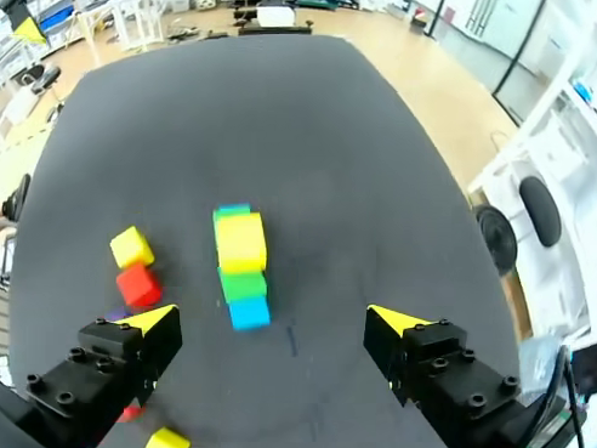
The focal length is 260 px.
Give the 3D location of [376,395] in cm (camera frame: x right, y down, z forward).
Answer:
(7.9, 16.6, 20.1)

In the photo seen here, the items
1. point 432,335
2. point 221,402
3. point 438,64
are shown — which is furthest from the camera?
point 438,64

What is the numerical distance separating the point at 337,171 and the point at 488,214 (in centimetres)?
92.9

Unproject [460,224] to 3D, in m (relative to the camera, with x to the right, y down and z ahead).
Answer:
(0.225, 0.001, 0.305)

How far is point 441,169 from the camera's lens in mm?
346

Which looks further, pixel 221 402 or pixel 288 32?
pixel 288 32

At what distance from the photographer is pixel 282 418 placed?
183 millimetres

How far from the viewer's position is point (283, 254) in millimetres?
256

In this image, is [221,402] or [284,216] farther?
[284,216]

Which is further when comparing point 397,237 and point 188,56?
point 188,56

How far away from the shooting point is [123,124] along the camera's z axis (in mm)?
310

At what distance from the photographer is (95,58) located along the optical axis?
1691mm

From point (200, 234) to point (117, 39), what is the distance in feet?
11.348

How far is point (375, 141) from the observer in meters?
0.348

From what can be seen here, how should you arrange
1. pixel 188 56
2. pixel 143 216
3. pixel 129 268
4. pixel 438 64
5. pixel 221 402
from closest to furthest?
pixel 221 402 → pixel 129 268 → pixel 143 216 → pixel 188 56 → pixel 438 64

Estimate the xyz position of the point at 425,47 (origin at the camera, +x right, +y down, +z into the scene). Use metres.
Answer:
(1.738, -2.316, 2.511)

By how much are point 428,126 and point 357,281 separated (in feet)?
5.960

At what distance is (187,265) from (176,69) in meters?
0.388

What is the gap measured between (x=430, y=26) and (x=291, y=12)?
2.756 meters

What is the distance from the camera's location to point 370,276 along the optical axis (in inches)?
10.12

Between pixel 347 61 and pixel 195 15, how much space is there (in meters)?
3.168

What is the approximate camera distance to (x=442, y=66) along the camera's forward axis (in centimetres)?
229.3

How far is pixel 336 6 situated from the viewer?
8.975 feet
